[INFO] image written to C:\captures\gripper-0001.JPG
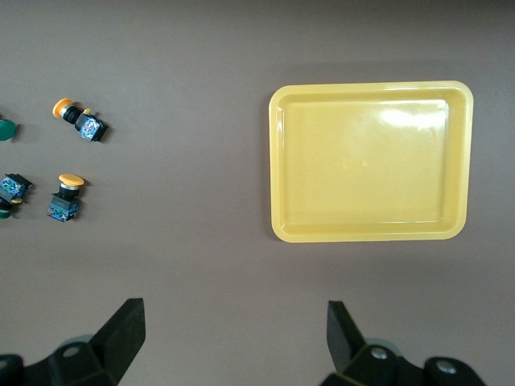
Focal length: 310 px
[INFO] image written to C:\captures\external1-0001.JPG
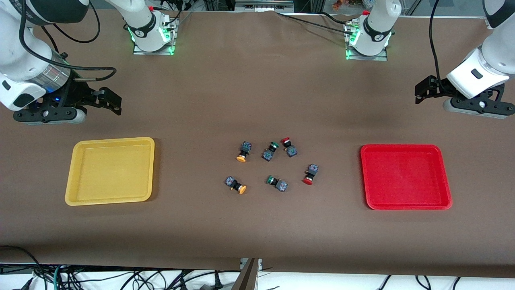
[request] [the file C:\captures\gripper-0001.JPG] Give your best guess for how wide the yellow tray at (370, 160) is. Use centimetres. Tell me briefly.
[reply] Best guess: 34 cm.
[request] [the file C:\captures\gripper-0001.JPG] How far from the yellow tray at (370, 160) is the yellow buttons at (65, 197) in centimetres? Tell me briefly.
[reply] ~54 cm
